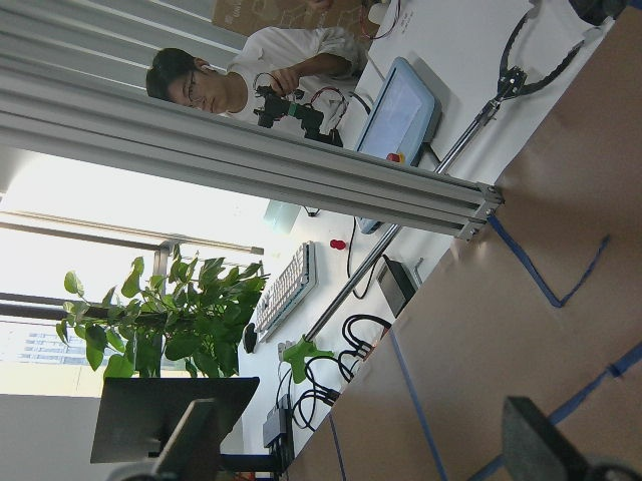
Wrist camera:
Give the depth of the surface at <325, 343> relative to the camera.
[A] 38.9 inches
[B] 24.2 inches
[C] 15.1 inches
[A]
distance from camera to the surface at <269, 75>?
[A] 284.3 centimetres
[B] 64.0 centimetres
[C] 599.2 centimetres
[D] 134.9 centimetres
[D]
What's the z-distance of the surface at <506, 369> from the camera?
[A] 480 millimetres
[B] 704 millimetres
[A]
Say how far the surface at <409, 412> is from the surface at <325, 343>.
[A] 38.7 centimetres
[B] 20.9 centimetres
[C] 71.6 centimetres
[A]
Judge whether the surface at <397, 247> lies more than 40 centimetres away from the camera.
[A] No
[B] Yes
[B]
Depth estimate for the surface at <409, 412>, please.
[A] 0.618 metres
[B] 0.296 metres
[A]
